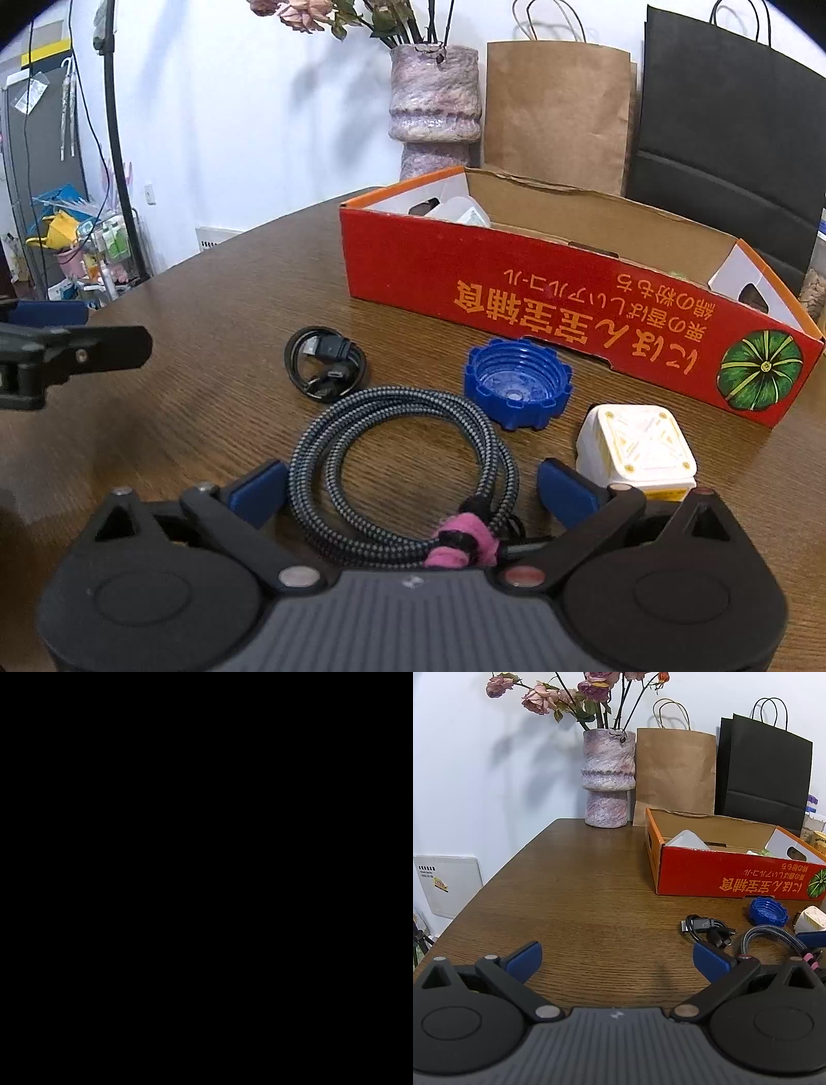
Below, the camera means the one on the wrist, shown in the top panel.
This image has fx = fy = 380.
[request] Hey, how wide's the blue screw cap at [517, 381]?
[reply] 5.4 cm
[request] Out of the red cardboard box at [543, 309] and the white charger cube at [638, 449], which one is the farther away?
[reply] The red cardboard box
